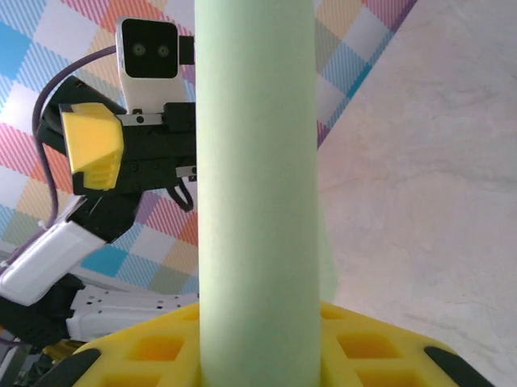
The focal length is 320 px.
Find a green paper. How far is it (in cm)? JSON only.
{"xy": [255, 76], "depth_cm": 5.4}
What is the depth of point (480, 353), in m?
0.30
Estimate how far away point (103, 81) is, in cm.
60.9
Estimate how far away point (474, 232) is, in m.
0.36
